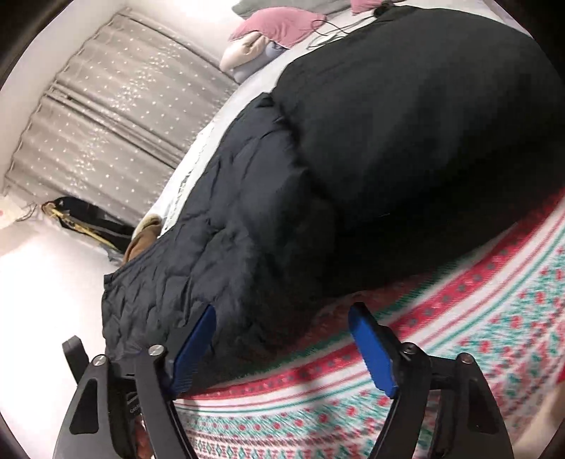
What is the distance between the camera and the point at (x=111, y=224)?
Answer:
165.7 centimeters.
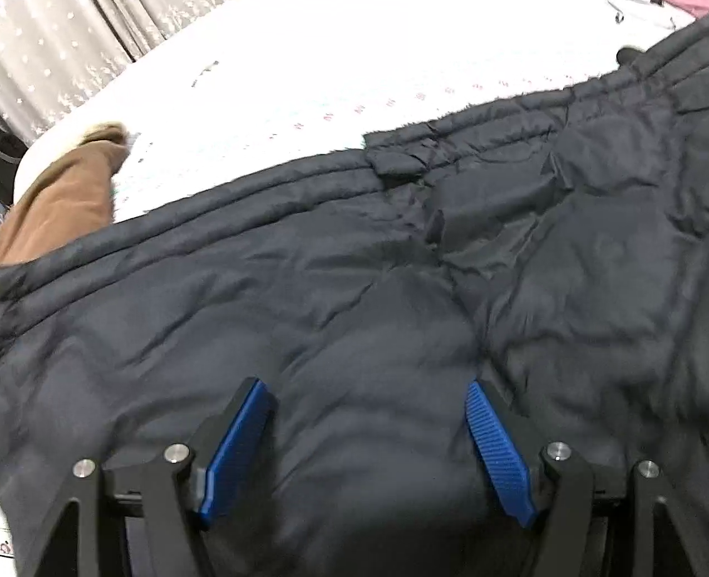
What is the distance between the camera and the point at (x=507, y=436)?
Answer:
8.6 centimeters.
